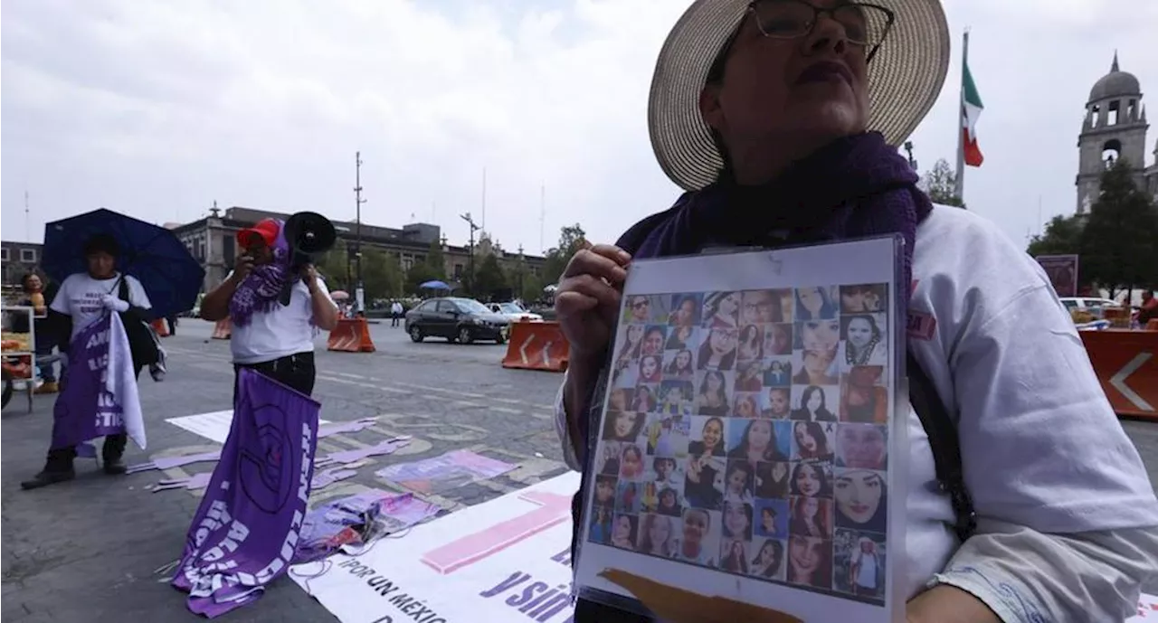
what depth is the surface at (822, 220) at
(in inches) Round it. 55 in
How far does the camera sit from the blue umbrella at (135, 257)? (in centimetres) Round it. 426 cm
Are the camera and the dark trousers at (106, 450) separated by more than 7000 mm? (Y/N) N
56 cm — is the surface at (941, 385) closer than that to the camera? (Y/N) N
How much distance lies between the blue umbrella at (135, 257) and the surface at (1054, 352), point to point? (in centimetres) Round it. 466 cm
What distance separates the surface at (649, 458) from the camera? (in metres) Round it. 1.33 m
